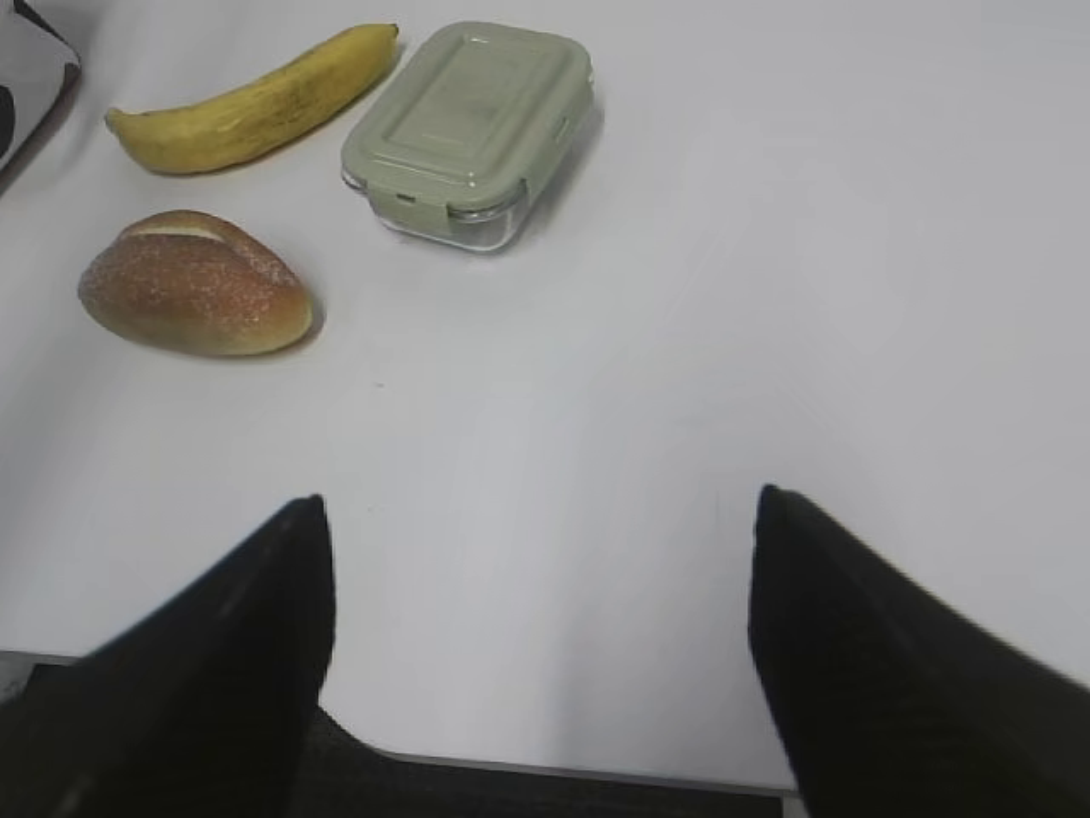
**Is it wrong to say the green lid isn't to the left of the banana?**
No.

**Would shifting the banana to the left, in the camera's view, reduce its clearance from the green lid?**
No.

